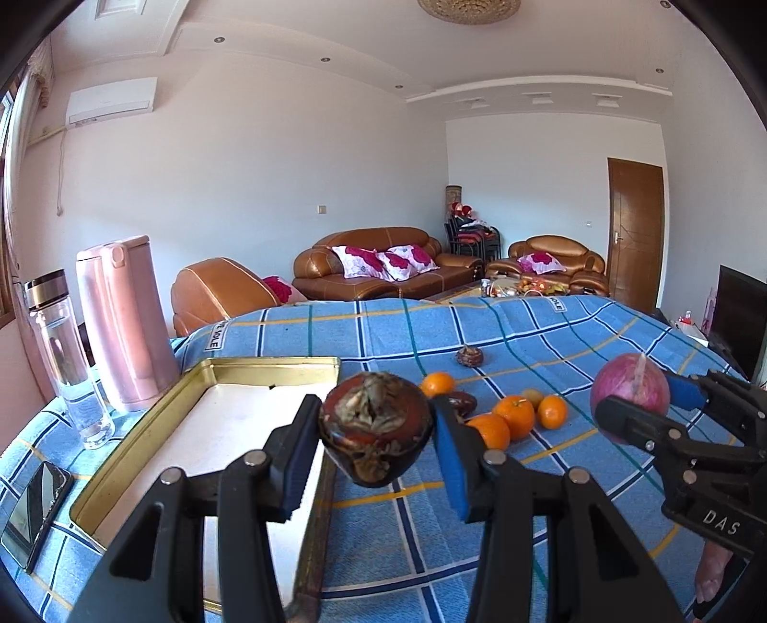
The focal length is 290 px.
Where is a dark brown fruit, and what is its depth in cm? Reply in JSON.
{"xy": [377, 420], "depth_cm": 9.7}
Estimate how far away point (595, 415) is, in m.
0.118
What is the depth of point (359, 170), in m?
3.039
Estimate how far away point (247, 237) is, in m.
2.343
